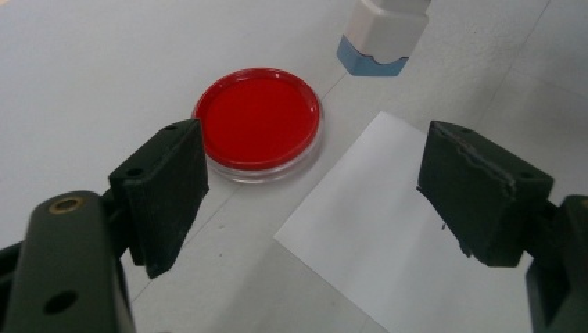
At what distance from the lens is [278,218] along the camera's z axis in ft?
0.530

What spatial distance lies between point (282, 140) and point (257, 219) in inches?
1.81

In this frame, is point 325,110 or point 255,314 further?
point 325,110

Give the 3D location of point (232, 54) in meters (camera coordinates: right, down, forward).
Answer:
(-0.047, -0.085, 0.228)

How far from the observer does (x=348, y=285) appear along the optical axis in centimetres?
14.3

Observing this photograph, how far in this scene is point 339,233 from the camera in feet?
0.513

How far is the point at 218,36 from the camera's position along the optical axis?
0.240m

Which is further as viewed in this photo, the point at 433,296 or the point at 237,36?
the point at 237,36

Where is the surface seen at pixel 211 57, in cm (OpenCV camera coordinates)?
(-6.3, -8.3, 22.7)

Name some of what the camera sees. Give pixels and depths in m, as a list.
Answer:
- stamp (380, 32): 0.096 m

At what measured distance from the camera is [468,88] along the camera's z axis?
206 millimetres

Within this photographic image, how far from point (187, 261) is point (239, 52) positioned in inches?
6.18

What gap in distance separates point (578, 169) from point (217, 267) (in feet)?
0.684

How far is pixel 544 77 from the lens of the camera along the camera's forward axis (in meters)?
0.209

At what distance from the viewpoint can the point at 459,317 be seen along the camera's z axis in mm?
135

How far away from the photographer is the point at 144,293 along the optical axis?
0.471 ft

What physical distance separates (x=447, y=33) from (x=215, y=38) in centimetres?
18.3

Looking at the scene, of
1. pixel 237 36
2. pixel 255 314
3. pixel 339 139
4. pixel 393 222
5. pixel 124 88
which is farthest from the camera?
pixel 237 36
